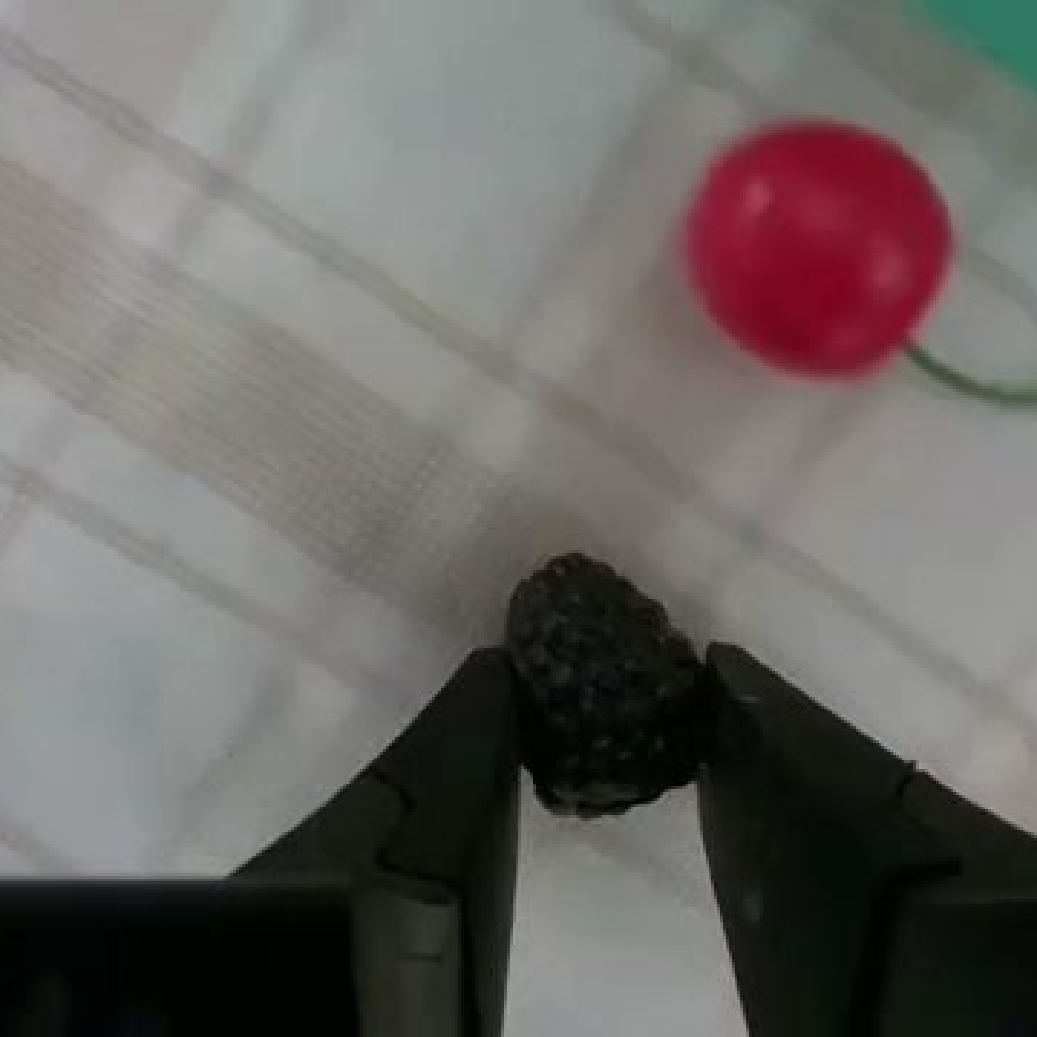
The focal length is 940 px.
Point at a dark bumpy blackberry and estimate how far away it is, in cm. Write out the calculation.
Position in the image: (606, 663)
Edges: (595, 559), (628, 805)
Apparent size = sqrt((628 - 595)^2 + (805 - 559)^2) = 248 px
True size ≈ 2.7 cm
Depth = focal length * true size / apparent size = 940 * 2.7 / 248 = 10.2 cm
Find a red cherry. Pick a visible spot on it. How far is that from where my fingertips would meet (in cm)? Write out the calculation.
Where the fingertips would meet: at (582, 691), depth ≈ 11.0 cm
Red cherry: at (816, 220), depth ≈ 8.6 cm
Forward = object depth - fingertip depth = 8.6 - 11.0 = -2.4 cm
Right of the fingertips ≈ 2.0 cm
Down from the fingertips ≈ -4.8 cm
Distance = sqrt(forward^2 + right^2 + down^2) = sqrt((-2.4)^2 + 2.0^2 + (-4.8)^2) = 5.7 cm
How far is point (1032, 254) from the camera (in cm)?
10.6
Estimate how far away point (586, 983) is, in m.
0.11
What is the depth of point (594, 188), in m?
0.10
